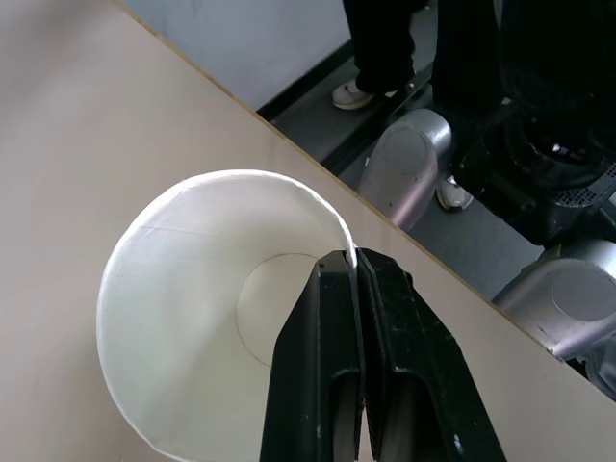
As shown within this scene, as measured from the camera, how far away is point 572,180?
1.204 feet

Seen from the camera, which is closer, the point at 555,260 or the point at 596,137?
the point at 596,137

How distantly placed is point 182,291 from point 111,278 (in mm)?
30

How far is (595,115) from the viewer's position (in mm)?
273

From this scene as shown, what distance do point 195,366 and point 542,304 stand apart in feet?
1.348

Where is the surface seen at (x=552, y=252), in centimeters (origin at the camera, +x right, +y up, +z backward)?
(27.1, -2.2, -41.6)

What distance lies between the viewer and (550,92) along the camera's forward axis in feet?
0.939

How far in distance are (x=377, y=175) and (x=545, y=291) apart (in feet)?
0.752

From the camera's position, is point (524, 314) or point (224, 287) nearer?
point (224, 287)

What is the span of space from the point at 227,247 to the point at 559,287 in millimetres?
397

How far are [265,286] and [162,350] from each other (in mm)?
53

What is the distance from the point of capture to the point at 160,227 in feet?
0.342

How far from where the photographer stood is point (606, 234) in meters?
0.388

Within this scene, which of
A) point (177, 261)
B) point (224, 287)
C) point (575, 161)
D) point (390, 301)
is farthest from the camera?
point (575, 161)

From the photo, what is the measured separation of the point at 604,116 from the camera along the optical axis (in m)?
0.268

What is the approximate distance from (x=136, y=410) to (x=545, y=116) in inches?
14.07

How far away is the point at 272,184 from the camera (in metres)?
0.096

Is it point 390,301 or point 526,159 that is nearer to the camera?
point 390,301

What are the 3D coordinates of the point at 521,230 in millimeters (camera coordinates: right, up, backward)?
(242, 3, -429)

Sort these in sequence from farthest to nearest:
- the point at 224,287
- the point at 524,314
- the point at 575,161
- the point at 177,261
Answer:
the point at 524,314, the point at 575,161, the point at 224,287, the point at 177,261

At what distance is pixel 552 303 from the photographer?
0.401 m

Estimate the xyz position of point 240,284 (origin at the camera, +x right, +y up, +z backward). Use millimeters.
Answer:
(-28, -21, -155)

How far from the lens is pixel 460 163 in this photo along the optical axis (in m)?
0.448
